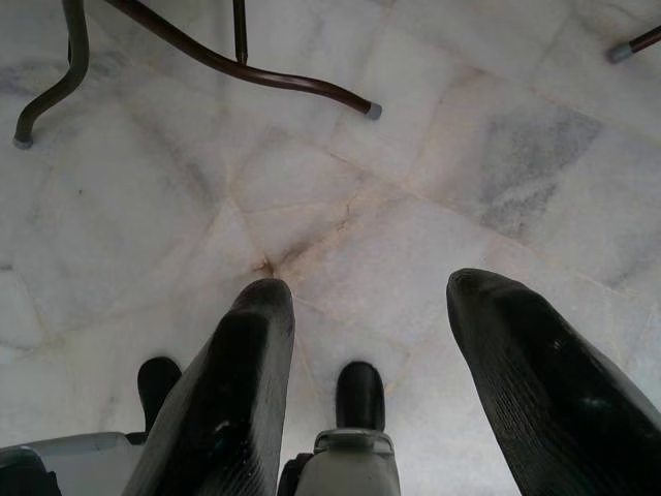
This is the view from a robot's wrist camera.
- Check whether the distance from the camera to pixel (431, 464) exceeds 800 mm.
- no
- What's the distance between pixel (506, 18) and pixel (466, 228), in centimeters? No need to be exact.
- About 41 cm.
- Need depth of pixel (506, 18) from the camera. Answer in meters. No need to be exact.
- Close to 0.76 m.
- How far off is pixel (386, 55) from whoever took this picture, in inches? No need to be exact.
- Pixel (386, 55) sits about 30 in away.
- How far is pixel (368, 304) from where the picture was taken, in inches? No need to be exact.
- I'd say 26 in.
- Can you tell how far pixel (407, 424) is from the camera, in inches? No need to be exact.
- 25 in.
